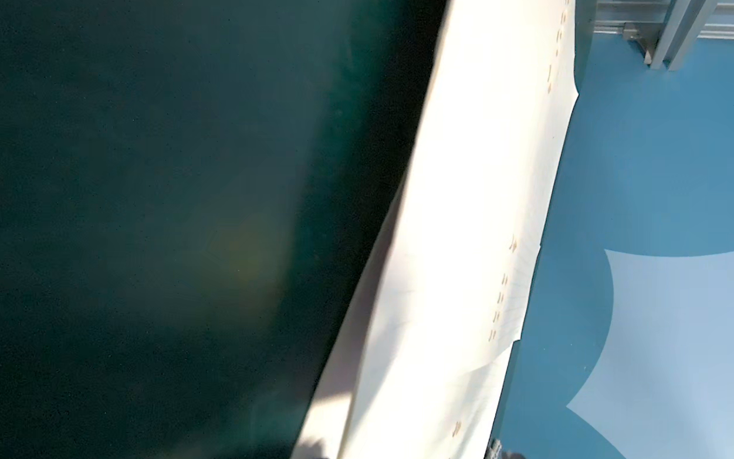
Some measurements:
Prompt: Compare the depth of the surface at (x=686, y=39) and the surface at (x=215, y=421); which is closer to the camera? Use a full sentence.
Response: Between the surface at (x=686, y=39) and the surface at (x=215, y=421), the lens is nearest to the surface at (x=215, y=421).

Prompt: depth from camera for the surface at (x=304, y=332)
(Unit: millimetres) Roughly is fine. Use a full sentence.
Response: The distance from the camera to the surface at (x=304, y=332) is 82 millimeters.

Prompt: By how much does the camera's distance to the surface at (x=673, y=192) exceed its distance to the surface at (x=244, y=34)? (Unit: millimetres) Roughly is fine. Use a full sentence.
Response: In this image, the surface at (x=673, y=192) is behind the surface at (x=244, y=34) by roughly 364 millimeters.

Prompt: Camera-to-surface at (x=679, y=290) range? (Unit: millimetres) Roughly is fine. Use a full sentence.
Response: The distance between the lens and the surface at (x=679, y=290) is 426 millimeters.

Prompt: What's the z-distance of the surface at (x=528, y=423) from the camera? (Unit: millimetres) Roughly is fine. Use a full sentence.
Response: Measured from the camera, the surface at (x=528, y=423) is 533 millimeters away.

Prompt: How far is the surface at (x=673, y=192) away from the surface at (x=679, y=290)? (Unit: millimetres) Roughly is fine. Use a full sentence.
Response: The distance of the surface at (x=673, y=192) from the surface at (x=679, y=290) is about 111 millimeters.

